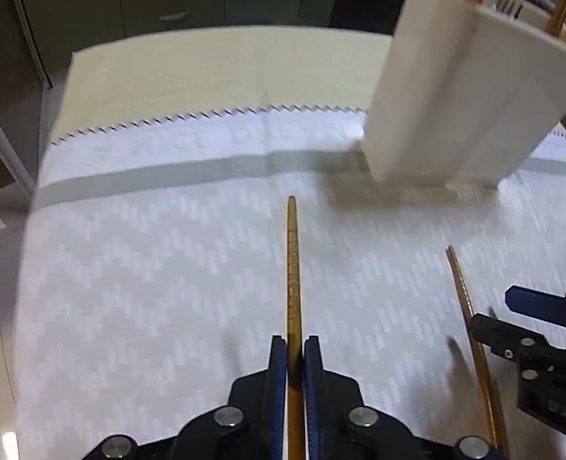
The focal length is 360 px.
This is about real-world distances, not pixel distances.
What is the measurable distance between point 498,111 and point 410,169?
80mm

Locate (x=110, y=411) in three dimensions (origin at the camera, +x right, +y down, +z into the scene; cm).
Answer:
(-9.9, 10.1, 16.6)

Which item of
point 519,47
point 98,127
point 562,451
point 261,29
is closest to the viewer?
point 519,47

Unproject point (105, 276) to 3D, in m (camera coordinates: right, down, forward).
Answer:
(-0.114, 0.028, 0.207)

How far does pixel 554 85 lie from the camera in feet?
0.55

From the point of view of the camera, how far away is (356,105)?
1.030ft

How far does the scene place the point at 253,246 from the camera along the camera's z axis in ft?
0.75

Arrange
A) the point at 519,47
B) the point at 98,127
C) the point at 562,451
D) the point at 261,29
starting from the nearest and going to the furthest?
the point at 519,47 < the point at 562,451 < the point at 98,127 < the point at 261,29

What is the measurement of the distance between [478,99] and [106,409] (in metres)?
0.29

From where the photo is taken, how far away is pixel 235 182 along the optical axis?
252 millimetres

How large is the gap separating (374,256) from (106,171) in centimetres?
20.8

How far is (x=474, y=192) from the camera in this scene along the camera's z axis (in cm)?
27.6

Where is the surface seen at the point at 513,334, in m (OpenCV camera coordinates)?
(0.125, 0.054, 0.158)

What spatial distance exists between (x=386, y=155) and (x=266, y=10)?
1720mm

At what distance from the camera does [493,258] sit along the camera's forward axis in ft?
0.80

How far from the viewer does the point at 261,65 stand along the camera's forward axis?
33.2 centimetres

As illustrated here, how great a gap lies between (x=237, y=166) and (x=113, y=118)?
5.06 inches

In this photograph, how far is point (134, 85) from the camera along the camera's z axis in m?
0.30

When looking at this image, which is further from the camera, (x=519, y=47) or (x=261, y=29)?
(x=261, y=29)

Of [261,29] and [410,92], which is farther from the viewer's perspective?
[261,29]

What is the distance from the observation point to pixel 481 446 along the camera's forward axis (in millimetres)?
58

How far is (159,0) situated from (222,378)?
164.3cm

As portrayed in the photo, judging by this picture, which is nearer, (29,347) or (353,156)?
(29,347)
